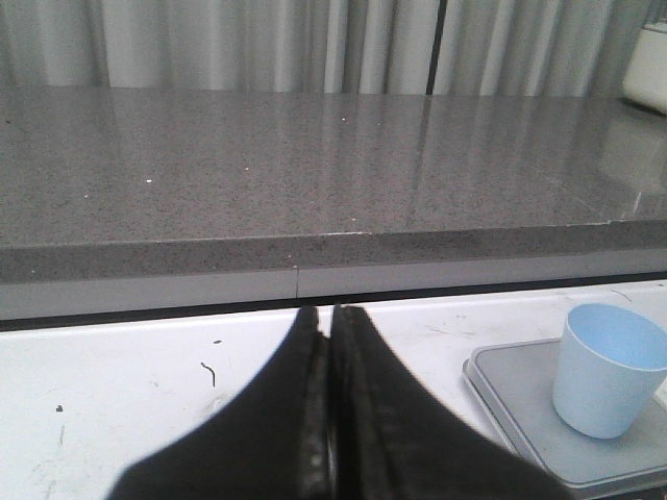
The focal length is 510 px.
Q: How far back from the lens is the point at <101, 311>?
A: Approximately 54.2cm
Q: Along the viewing direction, how far away is the point at <290, 204>?
A: Approximately 60.4cm
Q: Would you say the point at <203, 208> or the point at <610, 382> is farther from the camera?
A: The point at <203, 208>
Q: Please compute the straight-line distance between the point at <203, 208> and the point at <146, 28>.
A: Approximately 62.8cm
Q: The point at <146, 28> or the point at <411, 436>: which one is nearer the camera?
A: The point at <411, 436>
